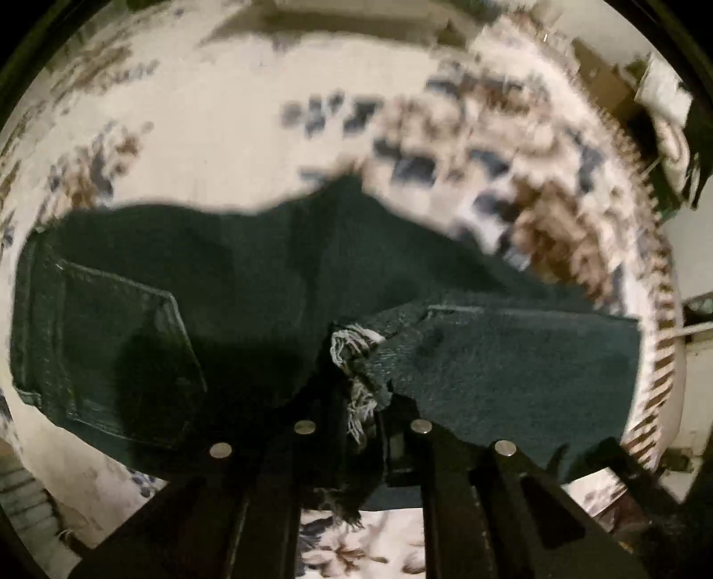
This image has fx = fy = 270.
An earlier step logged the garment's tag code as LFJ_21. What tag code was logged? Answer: LFJ_21
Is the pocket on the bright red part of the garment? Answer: The garment isn't bright red; the pocket is on dark denim-like cloth.
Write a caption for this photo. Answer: A gripper reaches over dark denim-like clothing with a frayed edge, laid on floral fabric.
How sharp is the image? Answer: It is somewhat soft and grainy, with blur in the floral background.
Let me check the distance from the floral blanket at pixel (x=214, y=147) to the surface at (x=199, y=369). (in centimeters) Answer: 16.6
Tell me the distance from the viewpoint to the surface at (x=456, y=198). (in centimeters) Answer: 18.5
